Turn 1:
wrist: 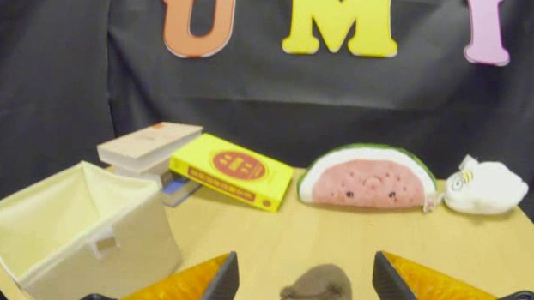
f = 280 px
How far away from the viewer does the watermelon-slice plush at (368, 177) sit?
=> Approximately 0.538 m.
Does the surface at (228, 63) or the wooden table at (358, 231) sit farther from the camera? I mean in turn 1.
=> The surface at (228, 63).
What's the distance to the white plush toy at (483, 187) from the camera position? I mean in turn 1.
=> Approximately 0.442 m.
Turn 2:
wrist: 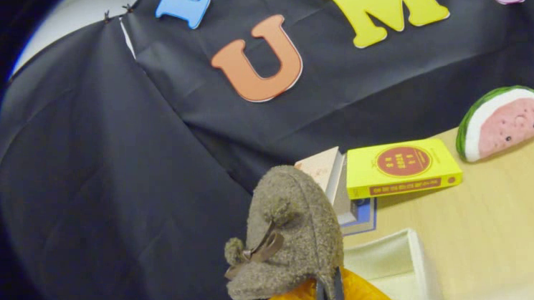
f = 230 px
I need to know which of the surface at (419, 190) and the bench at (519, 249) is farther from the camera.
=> The surface at (419, 190).
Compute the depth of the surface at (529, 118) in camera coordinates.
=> Approximately 0.256 m.
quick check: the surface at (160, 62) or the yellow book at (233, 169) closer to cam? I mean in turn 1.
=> The yellow book at (233, 169).
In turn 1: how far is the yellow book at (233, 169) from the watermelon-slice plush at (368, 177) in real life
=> Approximately 0.295 m.
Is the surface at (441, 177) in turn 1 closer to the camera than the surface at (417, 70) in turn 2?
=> No.
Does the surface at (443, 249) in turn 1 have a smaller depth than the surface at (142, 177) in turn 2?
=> Yes.
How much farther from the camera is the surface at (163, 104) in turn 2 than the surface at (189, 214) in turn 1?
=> 0.401 m.
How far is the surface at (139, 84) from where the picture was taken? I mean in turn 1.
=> Approximately 1.005 m.
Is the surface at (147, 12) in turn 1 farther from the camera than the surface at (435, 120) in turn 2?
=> Yes.
